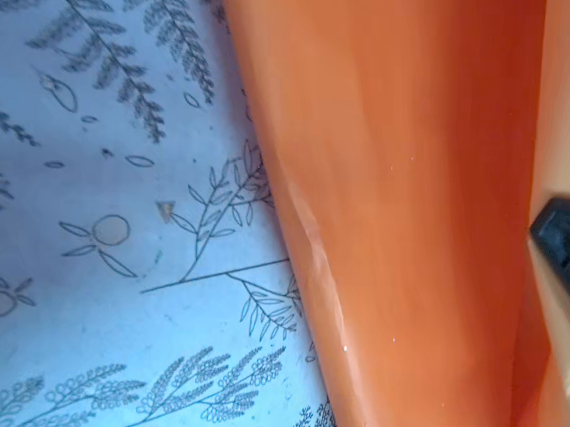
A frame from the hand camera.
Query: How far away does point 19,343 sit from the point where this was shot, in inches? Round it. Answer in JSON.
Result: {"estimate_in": 5}
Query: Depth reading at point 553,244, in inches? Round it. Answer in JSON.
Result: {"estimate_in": 5}
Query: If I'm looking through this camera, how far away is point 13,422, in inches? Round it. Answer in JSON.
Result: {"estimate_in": 5}
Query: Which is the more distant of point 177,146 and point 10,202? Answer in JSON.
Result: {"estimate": "point 177,146"}
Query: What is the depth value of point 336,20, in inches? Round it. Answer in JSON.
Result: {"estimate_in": 6}
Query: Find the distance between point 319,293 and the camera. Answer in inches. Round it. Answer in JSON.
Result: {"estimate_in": 6}
